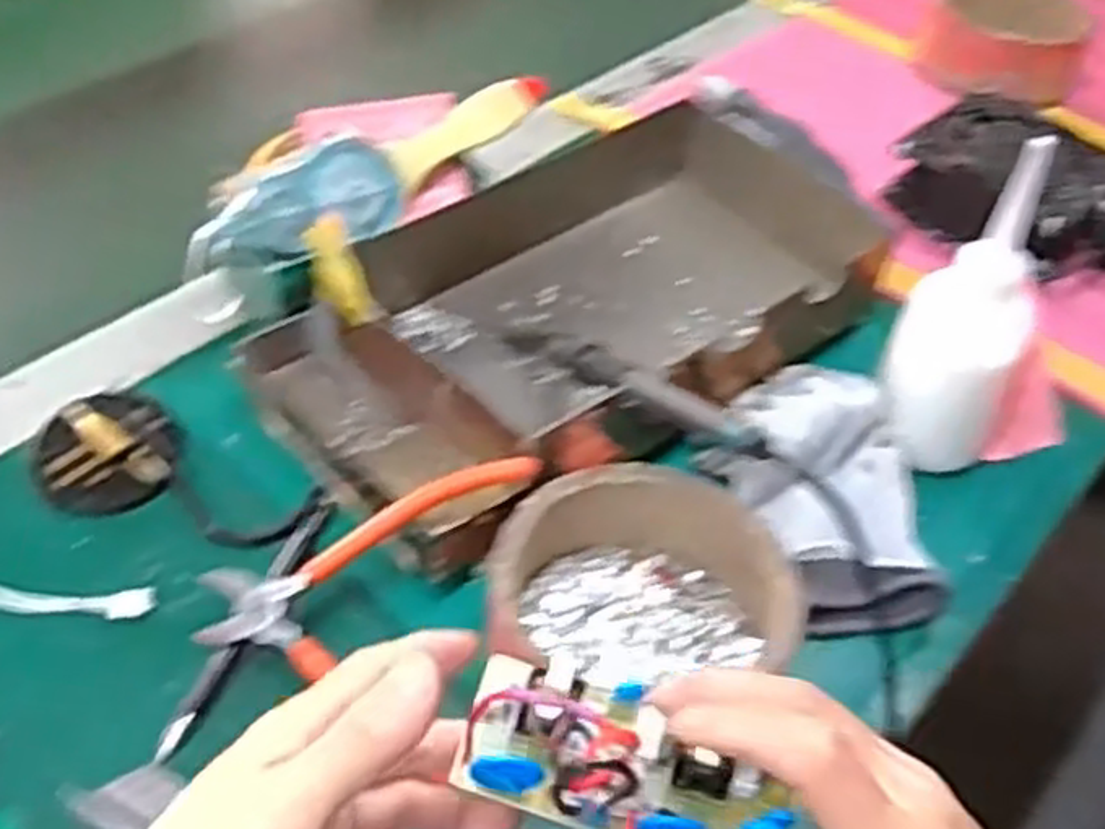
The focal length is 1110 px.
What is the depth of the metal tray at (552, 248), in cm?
60.4
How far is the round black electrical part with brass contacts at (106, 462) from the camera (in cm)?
53.0
